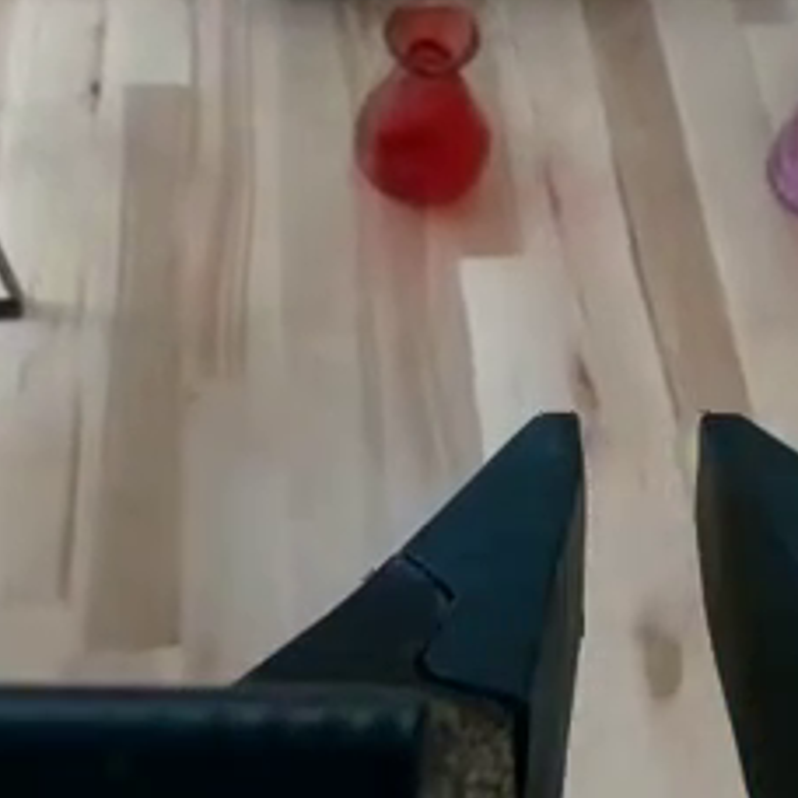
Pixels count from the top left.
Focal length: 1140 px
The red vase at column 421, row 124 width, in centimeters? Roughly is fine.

Probably around 6 centimeters.

